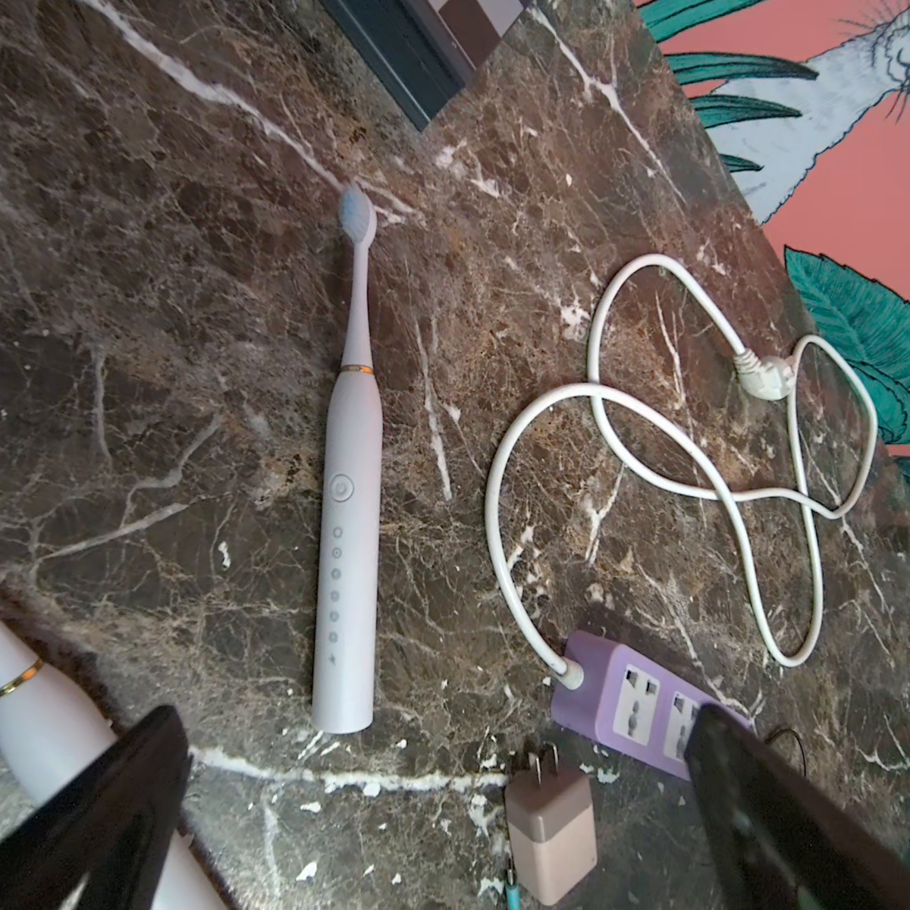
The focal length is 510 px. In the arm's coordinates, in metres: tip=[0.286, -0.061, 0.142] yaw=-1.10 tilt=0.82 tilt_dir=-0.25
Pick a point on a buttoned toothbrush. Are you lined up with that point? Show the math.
Buttoned toothbrush: at (348, 552)
Going straight down, the gripper lands at: (243, 613)
Offset right in the picture ≈ 0.033 m
Offset up in the picture ≈ 0.021 m
Picture right, in the arm's axes = (cos(yaw), sin(yaw)) = (cos(-1.10), sin(-1.10)) = (0.454, -0.891)
Picture up, in the arm's axes = (-sin(yaw), cos(yaw)) = (0.891, 0.454)
Move = offset right × picture right + offset up × picture up = 0.033 × (0.454, -0.891) + 0.021 × (0.891, 0.454) = (0.034, -0.020) m
New position = tip + move = (0.286, -0.061) + (0.034, -0.020) = (0.320, -0.081) m
Length of the move = √(0.034² + (-0.020)²) = 0.039 m
Lined up (within 0.02 m)? 0.039 ≥ 0.02, so no
